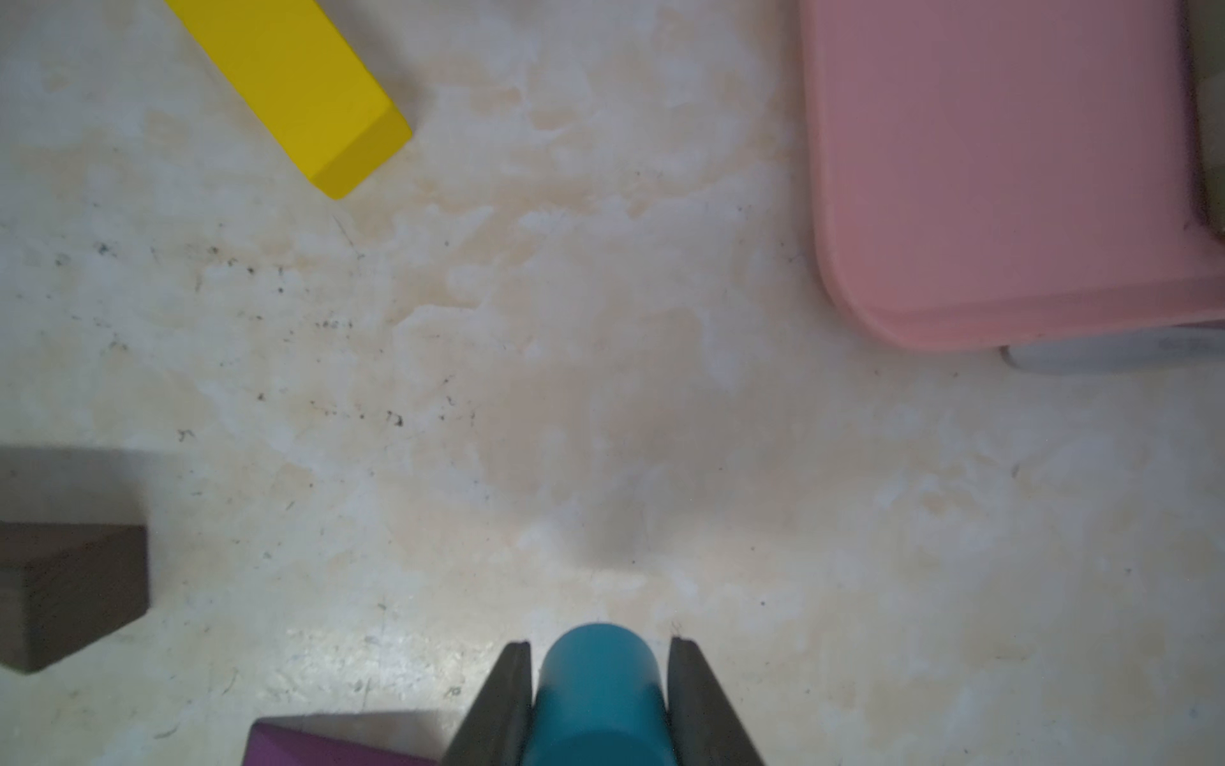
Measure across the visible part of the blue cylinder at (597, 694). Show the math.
Physical size: about 2.3 cm
Edges: (537, 694), (661, 694)
Apparent size = 661 - 537 = 124 px
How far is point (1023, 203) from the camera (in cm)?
14.1
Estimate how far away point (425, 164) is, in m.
0.130
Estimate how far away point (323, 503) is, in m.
0.135
